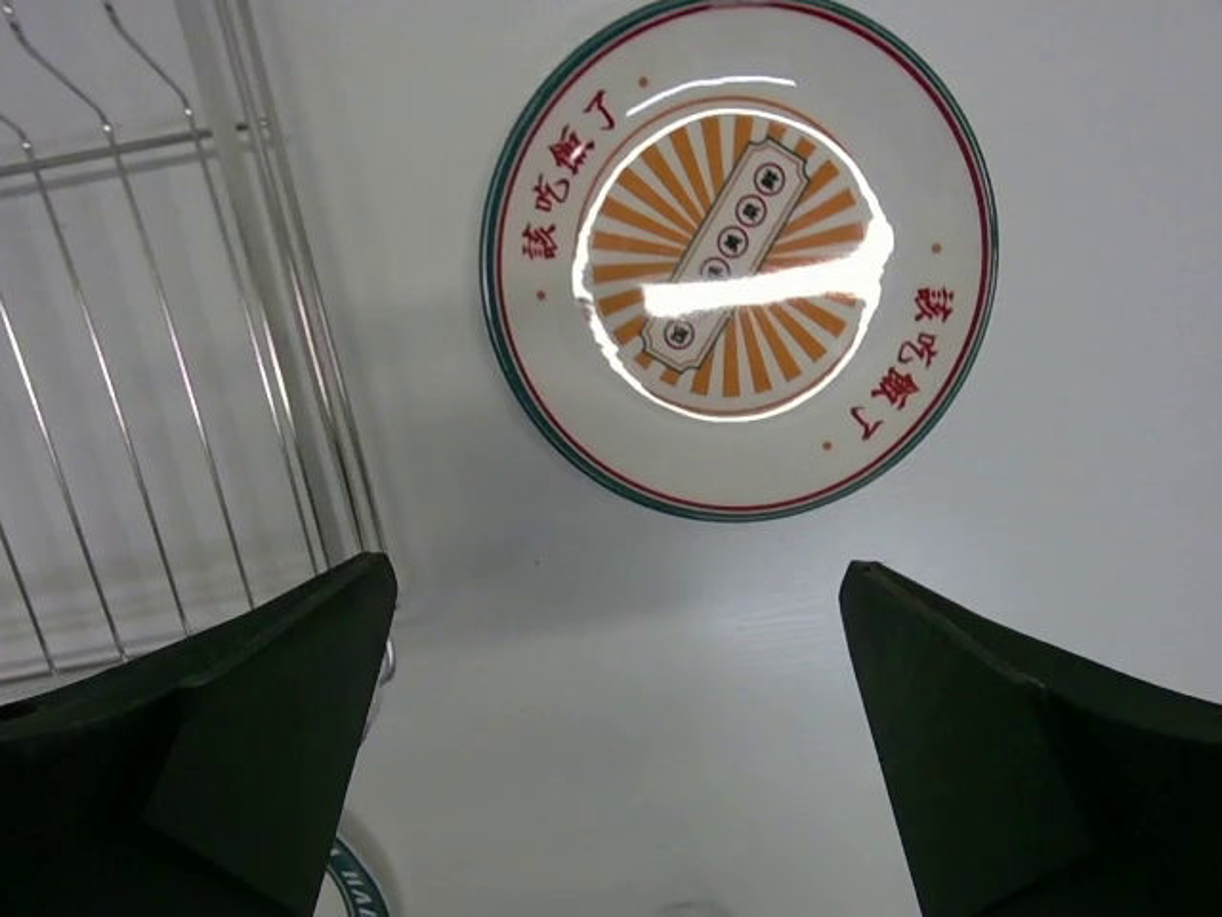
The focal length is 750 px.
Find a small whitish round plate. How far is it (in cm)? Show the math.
Location: (739, 247)
Opposite edges: (482, 259), (995, 259)
Span in pixels = 995 - 482 = 513 px
Actual span: about 20.8 cm
Distance = focal length * actual span / span in pixels = 750 * 20.8 / 513 = 30.4 cm
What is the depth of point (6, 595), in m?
0.325
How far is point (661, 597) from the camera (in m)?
0.333
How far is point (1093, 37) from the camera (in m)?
0.292
